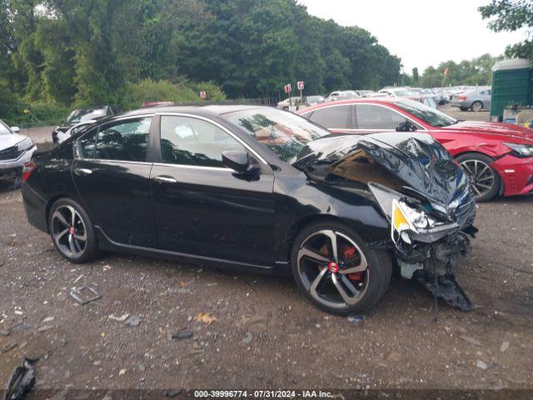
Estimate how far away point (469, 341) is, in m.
3.148
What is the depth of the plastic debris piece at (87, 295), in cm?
420.3
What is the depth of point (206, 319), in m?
3.681
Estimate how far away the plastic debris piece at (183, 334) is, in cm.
344.7
